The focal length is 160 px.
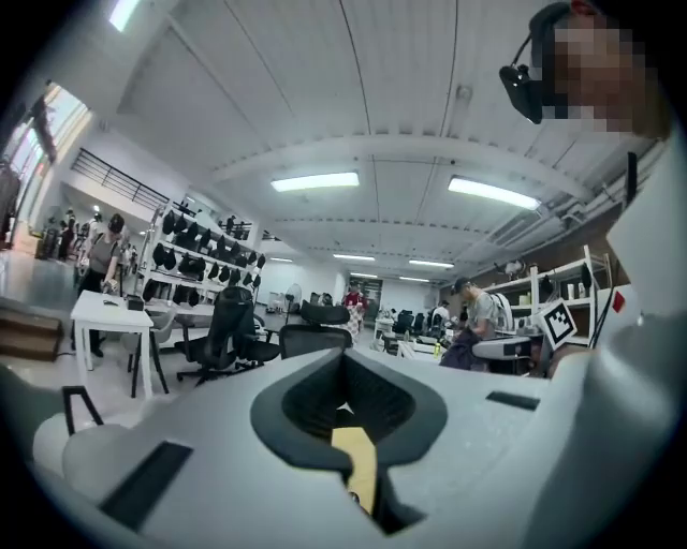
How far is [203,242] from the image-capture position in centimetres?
192.0

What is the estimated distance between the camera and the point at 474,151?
45.66 inches

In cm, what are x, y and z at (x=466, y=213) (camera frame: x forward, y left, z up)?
(237.5, -221.5, 101.1)

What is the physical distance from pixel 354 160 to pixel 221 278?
2638 millimetres

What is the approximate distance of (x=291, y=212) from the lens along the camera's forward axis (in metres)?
3.51

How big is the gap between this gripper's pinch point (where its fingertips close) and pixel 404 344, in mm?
2033

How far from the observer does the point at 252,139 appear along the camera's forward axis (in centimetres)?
156.9

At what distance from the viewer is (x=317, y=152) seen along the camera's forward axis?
1.59 metres

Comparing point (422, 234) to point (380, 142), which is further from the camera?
point (422, 234)

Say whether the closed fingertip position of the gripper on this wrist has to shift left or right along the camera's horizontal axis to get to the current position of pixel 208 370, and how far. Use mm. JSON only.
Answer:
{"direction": "left", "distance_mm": 1466}

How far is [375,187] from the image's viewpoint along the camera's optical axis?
229.3 centimetres

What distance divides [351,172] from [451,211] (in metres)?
2.02

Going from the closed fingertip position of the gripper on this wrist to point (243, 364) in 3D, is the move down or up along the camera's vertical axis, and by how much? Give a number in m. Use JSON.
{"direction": "down", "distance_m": 1.217}

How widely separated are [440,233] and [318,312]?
3.37m

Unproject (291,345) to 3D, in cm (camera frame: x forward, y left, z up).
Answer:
(90.9, 30.6, -45.9)

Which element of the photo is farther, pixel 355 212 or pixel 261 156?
pixel 355 212

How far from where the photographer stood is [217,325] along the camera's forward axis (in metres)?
1.21

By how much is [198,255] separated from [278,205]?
195.3 centimetres

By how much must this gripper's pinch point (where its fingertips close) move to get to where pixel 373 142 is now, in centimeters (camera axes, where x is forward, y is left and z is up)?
(131.9, -32.2, 141.4)

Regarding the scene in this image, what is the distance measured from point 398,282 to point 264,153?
553.9cm

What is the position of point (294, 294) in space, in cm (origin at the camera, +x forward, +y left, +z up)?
(452.5, 135.5, -68.6)

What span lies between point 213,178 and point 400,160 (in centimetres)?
297.7

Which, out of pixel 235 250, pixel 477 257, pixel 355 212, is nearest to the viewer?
pixel 235 250

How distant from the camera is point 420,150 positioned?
134.5cm

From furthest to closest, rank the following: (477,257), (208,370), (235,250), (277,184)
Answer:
1. (477,257)
2. (235,250)
3. (277,184)
4. (208,370)

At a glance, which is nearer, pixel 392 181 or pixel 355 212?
pixel 392 181

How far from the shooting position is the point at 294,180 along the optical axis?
1.84 meters
